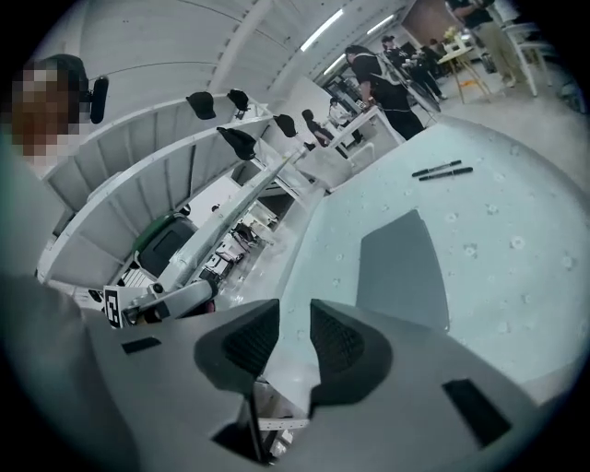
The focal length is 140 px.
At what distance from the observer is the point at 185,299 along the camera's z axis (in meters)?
0.128

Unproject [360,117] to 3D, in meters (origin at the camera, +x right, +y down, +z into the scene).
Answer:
(0.798, -1.418, 1.320)

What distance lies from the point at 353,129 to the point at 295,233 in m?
1.514

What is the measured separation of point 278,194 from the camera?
5.087m

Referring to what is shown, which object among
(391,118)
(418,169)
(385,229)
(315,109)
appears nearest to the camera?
(385,229)

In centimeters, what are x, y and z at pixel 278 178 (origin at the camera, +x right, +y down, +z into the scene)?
(-21.9, -72.3, 175.0)

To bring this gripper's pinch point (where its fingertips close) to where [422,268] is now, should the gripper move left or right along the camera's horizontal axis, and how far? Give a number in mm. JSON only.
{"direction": "right", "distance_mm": 197}

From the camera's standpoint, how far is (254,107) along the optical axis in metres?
1.084

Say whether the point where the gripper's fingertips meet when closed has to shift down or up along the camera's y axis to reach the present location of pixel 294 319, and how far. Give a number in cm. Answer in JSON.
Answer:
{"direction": "down", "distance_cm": 18.0}

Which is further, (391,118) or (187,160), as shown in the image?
(391,118)

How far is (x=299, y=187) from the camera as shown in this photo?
176.3 cm

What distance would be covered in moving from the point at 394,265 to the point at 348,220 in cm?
26.2

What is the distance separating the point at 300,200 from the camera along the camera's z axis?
1.493m

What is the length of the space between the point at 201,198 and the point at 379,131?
5092 millimetres

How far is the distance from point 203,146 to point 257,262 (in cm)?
90.7

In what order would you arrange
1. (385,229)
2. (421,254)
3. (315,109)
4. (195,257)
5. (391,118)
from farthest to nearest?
(315,109), (391,118), (195,257), (385,229), (421,254)

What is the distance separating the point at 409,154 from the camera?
14.36 inches

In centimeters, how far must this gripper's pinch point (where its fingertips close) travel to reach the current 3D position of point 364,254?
24.4

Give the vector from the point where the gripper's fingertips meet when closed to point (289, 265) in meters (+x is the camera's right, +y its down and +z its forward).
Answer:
(-0.019, 0.098, 0.528)

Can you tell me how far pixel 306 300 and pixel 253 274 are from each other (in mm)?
713

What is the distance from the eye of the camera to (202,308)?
0.508ft

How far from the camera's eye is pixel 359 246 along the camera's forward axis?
13.51 inches

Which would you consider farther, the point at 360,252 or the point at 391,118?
the point at 391,118

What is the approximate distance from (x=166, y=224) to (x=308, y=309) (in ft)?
2.141

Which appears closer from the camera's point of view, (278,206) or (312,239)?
(312,239)

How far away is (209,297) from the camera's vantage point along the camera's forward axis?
14.4 cm

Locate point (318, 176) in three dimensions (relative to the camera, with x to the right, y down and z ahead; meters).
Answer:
(0.180, -0.448, 1.043)
